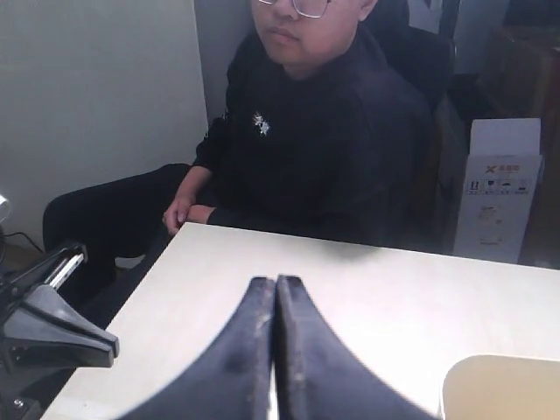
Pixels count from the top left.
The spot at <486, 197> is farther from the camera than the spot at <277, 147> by 0.61 m.
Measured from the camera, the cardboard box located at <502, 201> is 1.42 m away.
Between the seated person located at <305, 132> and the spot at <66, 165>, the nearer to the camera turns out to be the seated person located at <305, 132>.
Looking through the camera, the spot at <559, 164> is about 1.41 m away.
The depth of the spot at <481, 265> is 0.70 m.
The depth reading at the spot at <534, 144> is 1.31 m.
